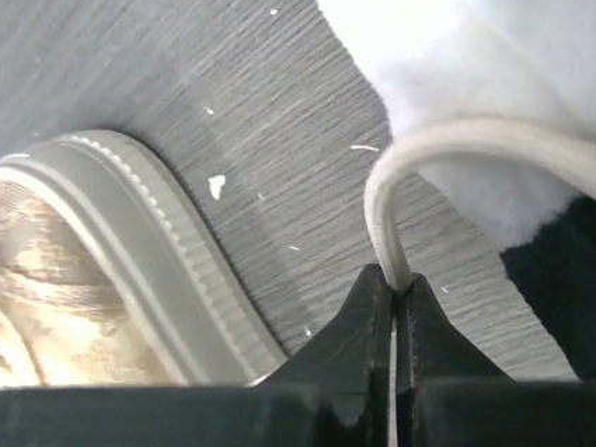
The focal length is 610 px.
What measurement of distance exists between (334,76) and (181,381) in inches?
4.41

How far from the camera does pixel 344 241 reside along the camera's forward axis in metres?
0.20

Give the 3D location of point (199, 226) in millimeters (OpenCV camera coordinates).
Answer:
(-35, 1, 237)

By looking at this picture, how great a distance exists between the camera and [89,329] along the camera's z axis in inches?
7.99

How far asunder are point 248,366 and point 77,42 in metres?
0.14

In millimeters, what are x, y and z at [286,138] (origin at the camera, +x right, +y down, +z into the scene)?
(-3, -28, 205)

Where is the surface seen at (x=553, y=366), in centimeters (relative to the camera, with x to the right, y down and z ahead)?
(7.8, 4.4, 17.6)

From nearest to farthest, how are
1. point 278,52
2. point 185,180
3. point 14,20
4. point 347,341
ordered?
point 347,341, point 278,52, point 185,180, point 14,20

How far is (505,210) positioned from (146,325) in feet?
0.49

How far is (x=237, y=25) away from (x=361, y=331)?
13.2cm

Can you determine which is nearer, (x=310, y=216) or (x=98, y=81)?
(x=310, y=216)

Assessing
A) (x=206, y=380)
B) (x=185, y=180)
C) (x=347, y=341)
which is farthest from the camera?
(x=185, y=180)

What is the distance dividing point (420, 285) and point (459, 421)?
9.8 cm

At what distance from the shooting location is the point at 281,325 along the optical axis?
235 mm

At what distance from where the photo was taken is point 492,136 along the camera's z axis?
0.08m

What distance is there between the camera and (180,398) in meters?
0.04

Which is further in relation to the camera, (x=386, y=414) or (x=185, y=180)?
(x=185, y=180)

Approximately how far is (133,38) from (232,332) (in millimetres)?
111

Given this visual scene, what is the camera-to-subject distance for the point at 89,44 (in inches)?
9.55

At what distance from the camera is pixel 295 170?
207 mm

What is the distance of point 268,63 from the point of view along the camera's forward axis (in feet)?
0.65

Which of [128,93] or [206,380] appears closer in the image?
[206,380]

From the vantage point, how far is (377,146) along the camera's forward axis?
0.607 feet
